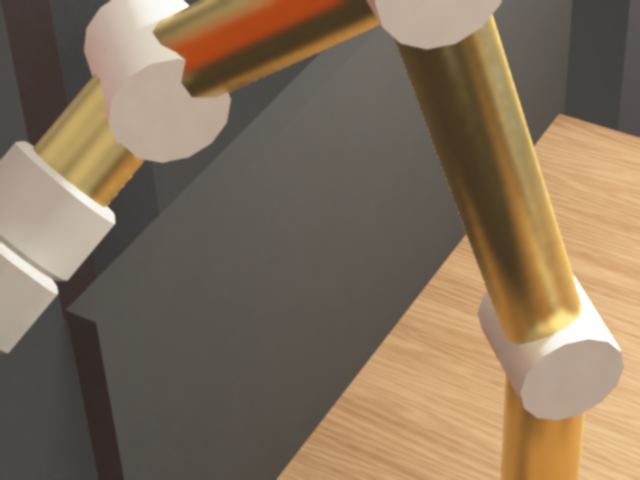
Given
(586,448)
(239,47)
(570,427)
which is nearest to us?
(239,47)

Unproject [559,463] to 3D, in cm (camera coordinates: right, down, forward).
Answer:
(14.4, 13.5, 99.6)

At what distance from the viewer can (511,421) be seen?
38.88 inches

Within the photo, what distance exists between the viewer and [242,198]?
3.178ft

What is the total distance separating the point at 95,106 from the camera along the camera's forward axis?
2.743 ft

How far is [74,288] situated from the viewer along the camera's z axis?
249.3cm

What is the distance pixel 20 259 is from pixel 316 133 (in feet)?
0.865

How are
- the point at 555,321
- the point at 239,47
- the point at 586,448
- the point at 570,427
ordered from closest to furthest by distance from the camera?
the point at 239,47 < the point at 555,321 < the point at 570,427 < the point at 586,448

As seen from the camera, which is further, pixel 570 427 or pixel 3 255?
pixel 570 427

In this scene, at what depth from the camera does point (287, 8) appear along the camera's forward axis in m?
0.778

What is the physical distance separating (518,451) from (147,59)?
0.348m

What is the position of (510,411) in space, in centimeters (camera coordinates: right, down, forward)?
(11.3, 10.2, 98.4)

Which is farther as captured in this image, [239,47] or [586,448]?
[586,448]

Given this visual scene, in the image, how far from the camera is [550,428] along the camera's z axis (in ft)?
3.191

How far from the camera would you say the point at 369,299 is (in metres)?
1.193

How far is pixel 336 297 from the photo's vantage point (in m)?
1.138

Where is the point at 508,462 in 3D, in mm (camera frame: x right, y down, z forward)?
(115, 136, 1013)

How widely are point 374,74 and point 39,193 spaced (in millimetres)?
320

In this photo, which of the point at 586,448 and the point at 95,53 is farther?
the point at 586,448

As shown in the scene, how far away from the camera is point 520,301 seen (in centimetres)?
89.9

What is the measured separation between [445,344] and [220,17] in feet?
1.627

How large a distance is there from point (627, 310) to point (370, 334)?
7.95 inches

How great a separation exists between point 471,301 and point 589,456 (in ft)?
0.576
